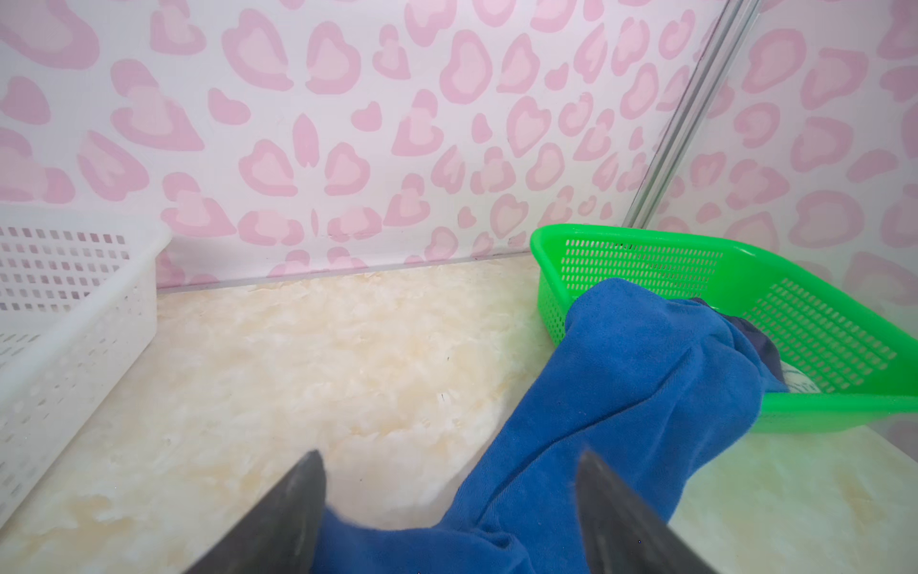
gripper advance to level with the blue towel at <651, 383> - 0.117 m.
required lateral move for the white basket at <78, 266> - Left.
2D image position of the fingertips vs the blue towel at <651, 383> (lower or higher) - Lower.
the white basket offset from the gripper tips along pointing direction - 0.219 m.
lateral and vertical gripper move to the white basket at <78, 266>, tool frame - 0.342 m to the left and 0.031 m down.
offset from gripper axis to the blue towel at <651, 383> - 0.153 m to the right and 0.078 m down.
